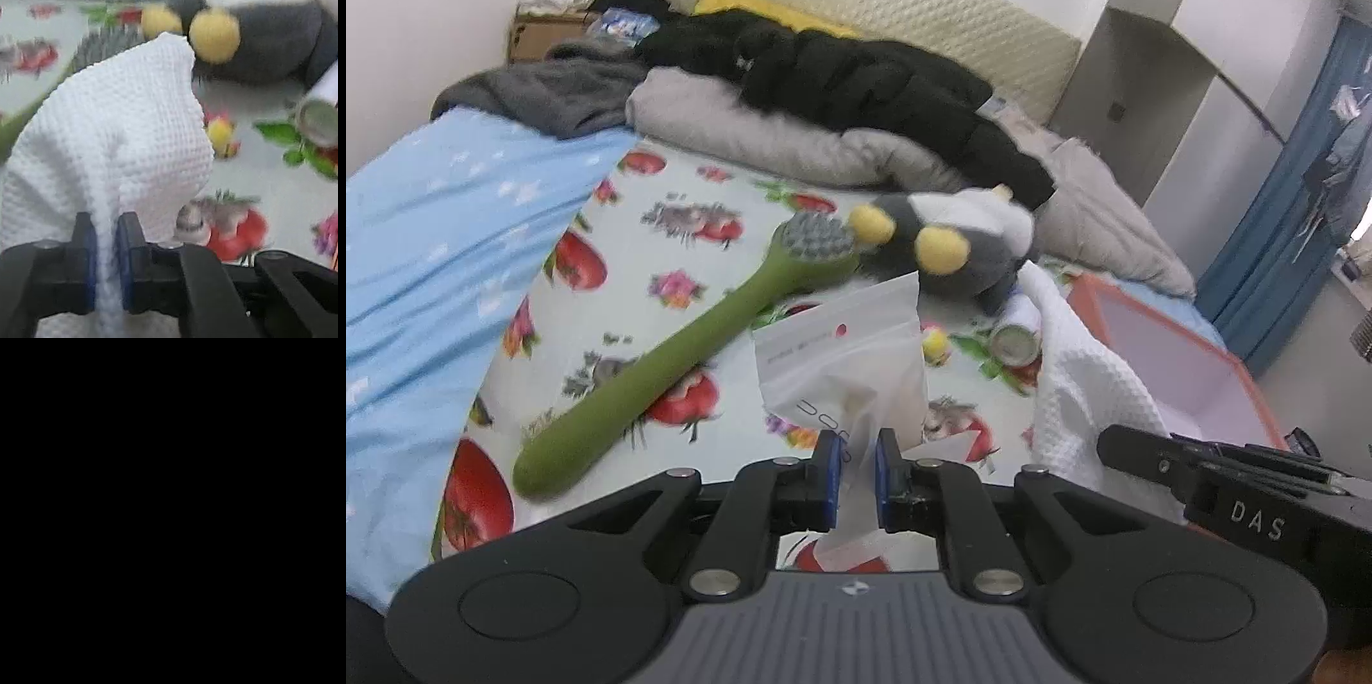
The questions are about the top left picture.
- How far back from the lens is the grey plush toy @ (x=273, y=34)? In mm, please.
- 455 millimetres
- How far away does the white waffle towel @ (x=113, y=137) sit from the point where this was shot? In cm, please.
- 16.7 centimetres
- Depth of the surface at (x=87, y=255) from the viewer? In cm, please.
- 11.2 centimetres
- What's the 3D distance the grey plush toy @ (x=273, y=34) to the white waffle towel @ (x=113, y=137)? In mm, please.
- 338 millimetres
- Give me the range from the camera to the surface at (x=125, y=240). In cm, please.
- 12.5 centimetres
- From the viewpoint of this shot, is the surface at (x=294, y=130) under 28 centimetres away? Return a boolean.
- false
